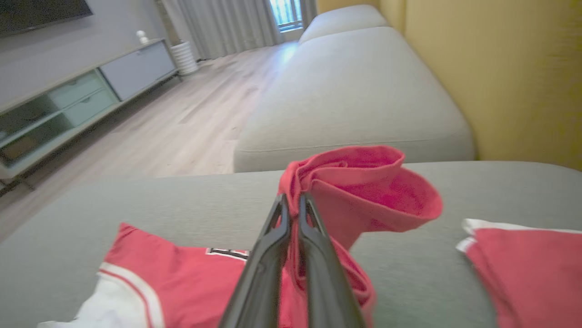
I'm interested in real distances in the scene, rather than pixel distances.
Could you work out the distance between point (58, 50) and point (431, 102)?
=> Just about 277.7 centimeters.
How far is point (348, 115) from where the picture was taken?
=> It's about 50.7 centimeters away.
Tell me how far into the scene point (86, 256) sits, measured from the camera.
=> Looks like 32.1 centimeters.
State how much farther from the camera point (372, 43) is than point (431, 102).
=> I'd say 40.0 centimeters.
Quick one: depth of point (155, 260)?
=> Around 25.7 centimeters.
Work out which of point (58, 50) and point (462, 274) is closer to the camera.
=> That's point (462, 274).
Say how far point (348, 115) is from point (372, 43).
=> ~59.6 centimeters
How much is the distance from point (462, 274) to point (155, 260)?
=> Somewhere around 32.1 centimeters.
